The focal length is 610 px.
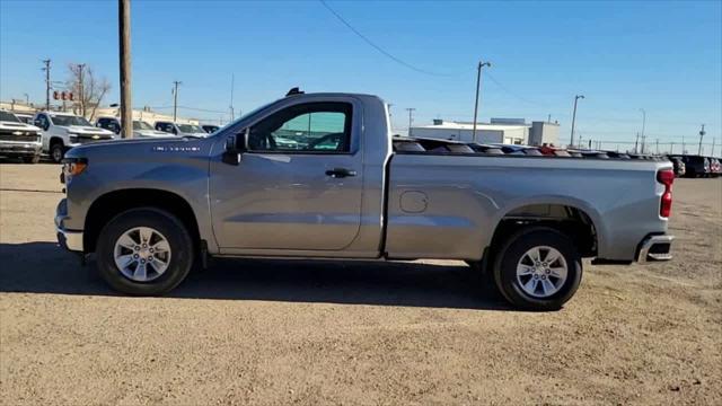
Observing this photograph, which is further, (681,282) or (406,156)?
(681,282)

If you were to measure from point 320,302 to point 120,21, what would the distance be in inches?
395

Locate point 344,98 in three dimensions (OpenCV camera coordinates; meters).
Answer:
(-0.16, -1.02, 5.99)

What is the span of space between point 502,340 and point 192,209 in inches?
121

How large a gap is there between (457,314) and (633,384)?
177cm

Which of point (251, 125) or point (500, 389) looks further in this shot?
point (251, 125)

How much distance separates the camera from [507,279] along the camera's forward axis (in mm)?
5887

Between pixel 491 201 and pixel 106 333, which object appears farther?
pixel 491 201

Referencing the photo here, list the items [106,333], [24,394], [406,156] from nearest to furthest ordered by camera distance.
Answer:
[24,394] → [106,333] → [406,156]

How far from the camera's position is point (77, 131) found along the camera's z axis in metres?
24.9

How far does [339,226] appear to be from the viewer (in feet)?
19.1

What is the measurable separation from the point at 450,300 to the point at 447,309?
1.18 feet

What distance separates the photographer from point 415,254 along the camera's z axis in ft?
19.5

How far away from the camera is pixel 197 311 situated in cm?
542

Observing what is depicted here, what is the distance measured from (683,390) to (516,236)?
2111 mm

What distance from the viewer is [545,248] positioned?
593 centimetres

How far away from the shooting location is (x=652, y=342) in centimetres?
512

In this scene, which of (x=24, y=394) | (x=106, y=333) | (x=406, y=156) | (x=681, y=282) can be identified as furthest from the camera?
(x=681, y=282)

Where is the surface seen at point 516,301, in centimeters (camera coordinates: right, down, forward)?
(149, 95, 590)

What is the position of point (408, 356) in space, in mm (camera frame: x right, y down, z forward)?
(353, 1134, 4520)

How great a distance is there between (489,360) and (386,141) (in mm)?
2298

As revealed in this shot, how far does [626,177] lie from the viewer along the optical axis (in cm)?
584

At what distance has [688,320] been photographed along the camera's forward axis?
5781mm
